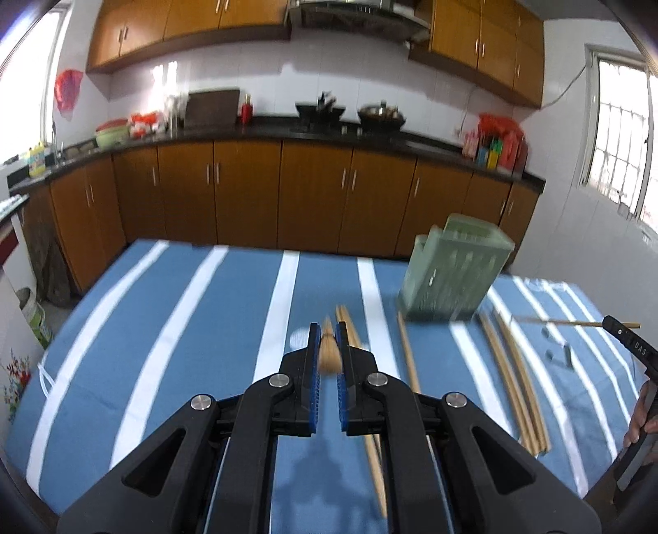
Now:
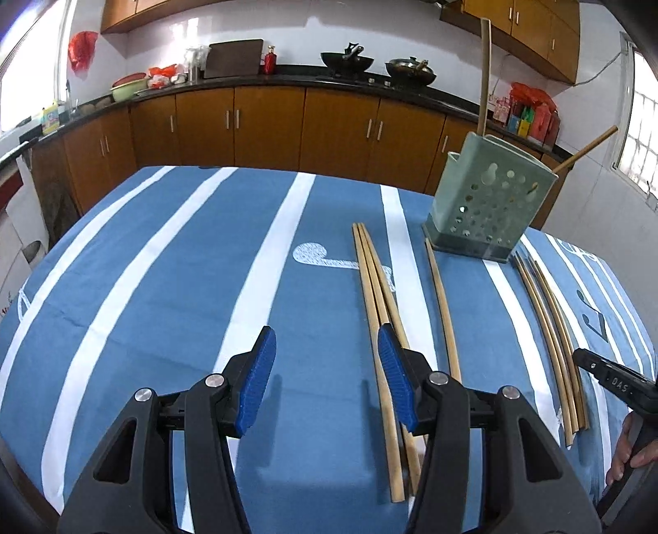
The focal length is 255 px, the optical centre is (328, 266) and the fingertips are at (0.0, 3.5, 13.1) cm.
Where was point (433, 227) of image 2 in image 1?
[404, 304]
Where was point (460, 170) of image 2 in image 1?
[425, 259]
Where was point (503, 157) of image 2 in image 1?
[462, 243]
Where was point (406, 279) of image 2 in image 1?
[381, 356]
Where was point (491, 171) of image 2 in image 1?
[452, 257]
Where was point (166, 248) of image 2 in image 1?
[180, 339]
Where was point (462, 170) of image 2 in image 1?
[427, 260]
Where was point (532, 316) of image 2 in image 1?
[493, 367]
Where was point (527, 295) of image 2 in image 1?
[489, 348]
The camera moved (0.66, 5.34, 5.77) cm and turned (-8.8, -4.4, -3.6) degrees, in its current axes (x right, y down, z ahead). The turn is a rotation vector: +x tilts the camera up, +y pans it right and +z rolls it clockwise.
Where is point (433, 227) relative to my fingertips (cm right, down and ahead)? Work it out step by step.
In image 1: (404, 304)
Lens distortion: too large to triangulate
Depth by eye ≈ 28.1 cm
Right of the camera ≈ 12.4 cm
Down from the camera ≈ -4.6 cm
Offset = (right, down, depth) - fingertips = (12.4, -4.6, 28.1) - (0.0, 3.5, 13.1) = (12.4, -8.1, 15.0) cm
Between the fingers? no
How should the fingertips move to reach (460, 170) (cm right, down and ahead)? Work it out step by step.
In image 1: (425, 259)
Lens distortion: too large to triangulate
Depth by eye ≈ 21.7 cm
Right of the camera ≈ 13.2 cm
Down from the camera ≈ -9.7 cm
Offset = (right, down, depth) - fingertips = (13.2, -9.7, 21.7) - (0.0, 3.5, 13.1) = (13.2, -13.2, 8.6) cm
Between the fingers? no
